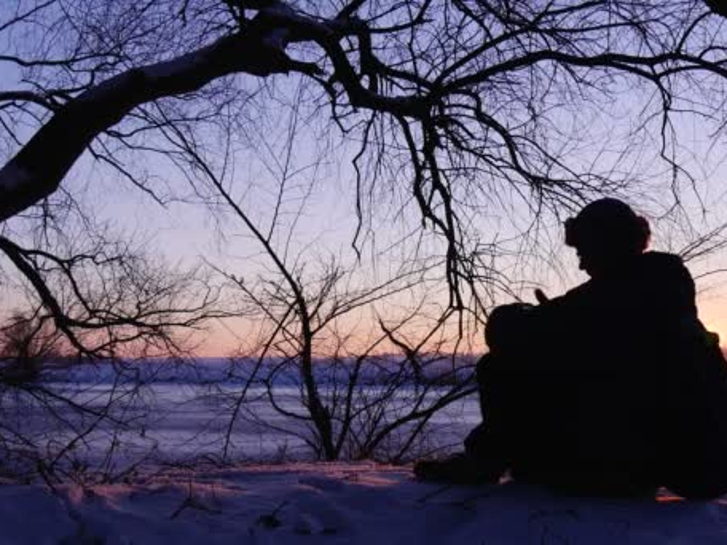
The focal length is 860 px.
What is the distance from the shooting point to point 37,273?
6.85 metres

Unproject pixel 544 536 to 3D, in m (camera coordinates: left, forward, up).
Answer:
(-0.59, 2.77, -0.86)

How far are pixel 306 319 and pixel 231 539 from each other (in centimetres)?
348

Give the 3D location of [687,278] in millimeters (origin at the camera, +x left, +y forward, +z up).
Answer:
(-1158, 3008, -20)

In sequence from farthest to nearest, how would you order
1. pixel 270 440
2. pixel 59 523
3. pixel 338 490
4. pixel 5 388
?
pixel 270 440 > pixel 5 388 > pixel 338 490 > pixel 59 523

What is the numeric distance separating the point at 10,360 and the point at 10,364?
0.14 feet

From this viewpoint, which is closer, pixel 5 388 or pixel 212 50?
pixel 212 50

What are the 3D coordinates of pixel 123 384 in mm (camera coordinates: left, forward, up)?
(1778, 6430, -834)

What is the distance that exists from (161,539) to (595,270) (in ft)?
5.92

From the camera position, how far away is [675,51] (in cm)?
486

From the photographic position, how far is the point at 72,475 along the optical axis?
3.99m

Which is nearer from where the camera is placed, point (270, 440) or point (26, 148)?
point (26, 148)

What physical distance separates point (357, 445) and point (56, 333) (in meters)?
2.51

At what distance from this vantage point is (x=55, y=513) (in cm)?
307

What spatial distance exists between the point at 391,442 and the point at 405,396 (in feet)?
3.20

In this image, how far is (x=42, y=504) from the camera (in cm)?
314

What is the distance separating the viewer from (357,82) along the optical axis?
17.4 ft

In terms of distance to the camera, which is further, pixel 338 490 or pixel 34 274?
pixel 34 274

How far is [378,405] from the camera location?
21.4 ft

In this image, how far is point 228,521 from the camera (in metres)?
3.11

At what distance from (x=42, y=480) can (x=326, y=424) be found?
8.81 ft

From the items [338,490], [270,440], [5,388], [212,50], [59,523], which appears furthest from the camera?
[270,440]

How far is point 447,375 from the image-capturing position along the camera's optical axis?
6.40 m
